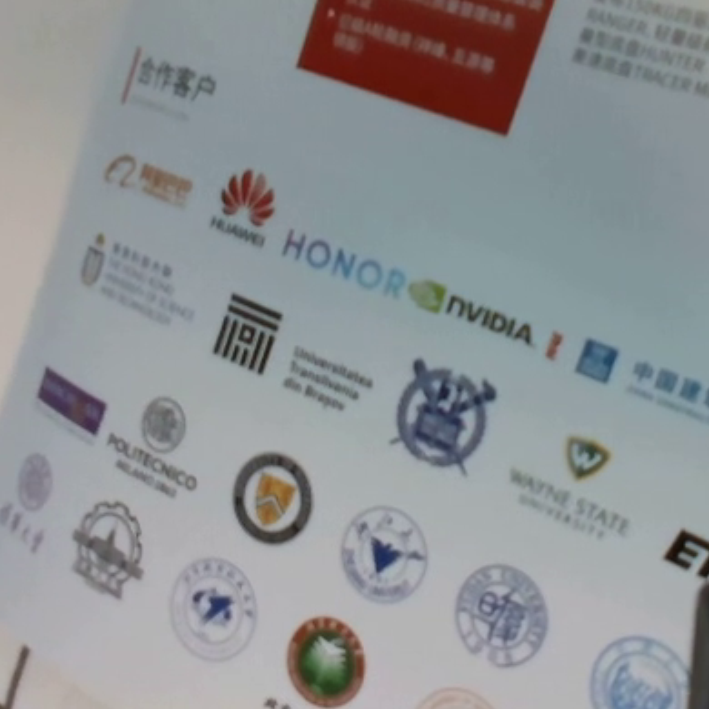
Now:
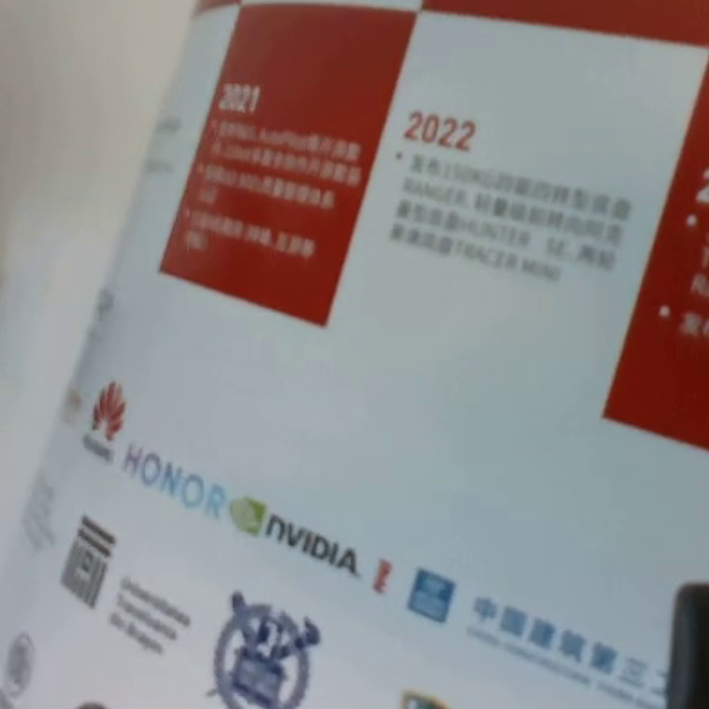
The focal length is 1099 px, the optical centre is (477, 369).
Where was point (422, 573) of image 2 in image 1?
[590, 343]
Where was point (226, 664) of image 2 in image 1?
[408, 418]
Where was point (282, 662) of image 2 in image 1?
[461, 415]
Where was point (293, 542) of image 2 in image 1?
[473, 318]
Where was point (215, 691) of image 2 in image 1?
[398, 439]
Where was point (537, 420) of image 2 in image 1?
[695, 218]
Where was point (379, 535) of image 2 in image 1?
[551, 311]
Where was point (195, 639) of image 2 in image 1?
[377, 397]
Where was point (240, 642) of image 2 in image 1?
[422, 400]
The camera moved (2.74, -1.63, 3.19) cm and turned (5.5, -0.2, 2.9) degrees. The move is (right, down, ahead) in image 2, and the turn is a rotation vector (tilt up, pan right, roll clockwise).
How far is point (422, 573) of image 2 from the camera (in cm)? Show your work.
In image 1: (590, 343)
Lens distortion: small
Without the rotation = (590, 343) rotated by (-5.5, 0.2, -2.9) degrees = (595, 443)
Shift in x = 595 - 422 = 173 px
Pixels from centre = 595 - 477 = 118 px
Depth = (focal length * move right - pixels from centre * move ahead) / shift = (1099 * 2.74 - 118 * 3.19) / 173 = (3011.26 - 376.42) / 173 = 2634.84 / 173 = 15.2 cm
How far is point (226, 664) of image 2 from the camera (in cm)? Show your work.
In image 1: (408, 418)
Lens distortion: small
Without the rotation = (408, 418) rotated by (-5.5, 0.2, -2.9) degrees = (417, 528)
Shift in x = 417 - 226 = 191 px
Pixels from centre = 417 - 477 = -60 px
Depth = (focal length * move right - pixels from centre * move ahead) / shift = (1099 * 2.74 - (-60) * 3.19) / 191 = (3011.26 - (-191.4)) / 191 = 3202.66 / 191 = 16.8 cm
